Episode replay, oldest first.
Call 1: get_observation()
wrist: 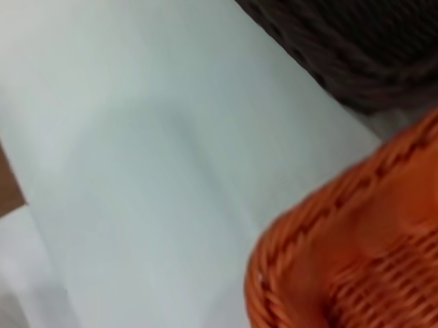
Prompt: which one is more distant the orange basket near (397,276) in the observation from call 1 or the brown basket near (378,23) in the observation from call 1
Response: The brown basket

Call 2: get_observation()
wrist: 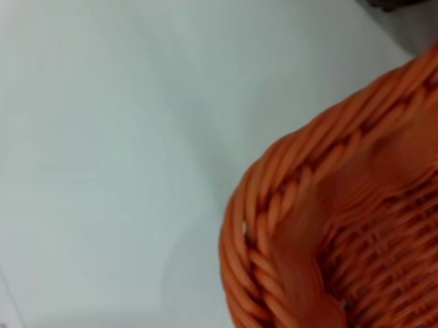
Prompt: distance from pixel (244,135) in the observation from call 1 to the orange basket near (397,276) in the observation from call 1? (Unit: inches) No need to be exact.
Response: 4 inches

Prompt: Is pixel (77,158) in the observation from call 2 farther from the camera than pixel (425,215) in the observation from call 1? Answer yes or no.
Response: No

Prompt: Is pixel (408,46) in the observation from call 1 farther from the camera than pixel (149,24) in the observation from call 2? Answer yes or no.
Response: Yes

